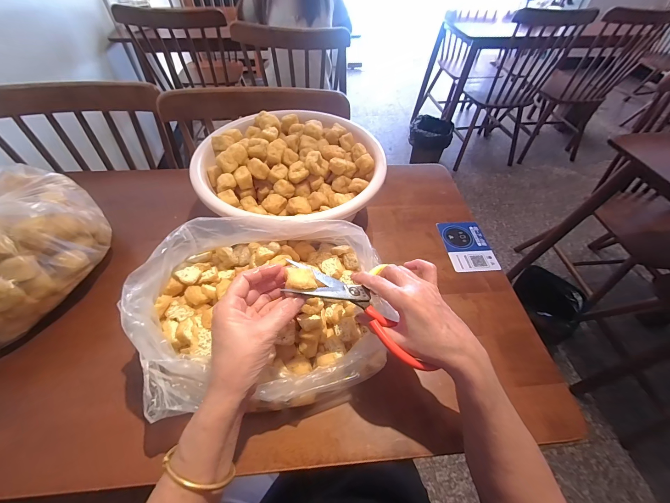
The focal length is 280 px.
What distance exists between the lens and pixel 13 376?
1.277 ft

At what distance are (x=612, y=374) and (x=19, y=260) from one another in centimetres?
164.8

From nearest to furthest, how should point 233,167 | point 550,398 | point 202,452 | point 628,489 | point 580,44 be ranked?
point 202,452 < point 550,398 < point 233,167 < point 628,489 < point 580,44

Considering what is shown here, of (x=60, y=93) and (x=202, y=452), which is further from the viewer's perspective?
(x=60, y=93)

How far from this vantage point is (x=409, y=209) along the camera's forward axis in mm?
626

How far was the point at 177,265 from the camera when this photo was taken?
1.272ft

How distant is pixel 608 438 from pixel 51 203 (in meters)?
1.67

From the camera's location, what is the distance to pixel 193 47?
1.26m

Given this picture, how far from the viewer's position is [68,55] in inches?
43.10

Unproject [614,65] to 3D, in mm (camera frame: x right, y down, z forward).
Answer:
(1815, -1208, 1832)

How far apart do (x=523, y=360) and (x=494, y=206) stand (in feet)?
5.73

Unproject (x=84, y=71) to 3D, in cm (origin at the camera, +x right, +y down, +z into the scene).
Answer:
(-105.4, -75.7, 118.6)

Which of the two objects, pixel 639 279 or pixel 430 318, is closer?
pixel 430 318

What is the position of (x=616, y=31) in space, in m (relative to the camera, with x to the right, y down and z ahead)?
(1.568, -1.228, 1.575)

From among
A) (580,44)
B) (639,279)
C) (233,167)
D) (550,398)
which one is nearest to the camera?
(550,398)

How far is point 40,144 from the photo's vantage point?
72.7cm

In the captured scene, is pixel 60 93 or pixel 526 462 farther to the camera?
pixel 60 93

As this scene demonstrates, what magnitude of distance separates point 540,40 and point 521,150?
745mm

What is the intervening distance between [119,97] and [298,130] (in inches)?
19.14

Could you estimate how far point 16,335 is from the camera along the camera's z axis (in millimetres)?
399

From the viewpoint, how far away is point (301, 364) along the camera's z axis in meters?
0.36

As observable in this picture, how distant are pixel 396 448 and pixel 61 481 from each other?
38.9 centimetres

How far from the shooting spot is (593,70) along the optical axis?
183.7 centimetres
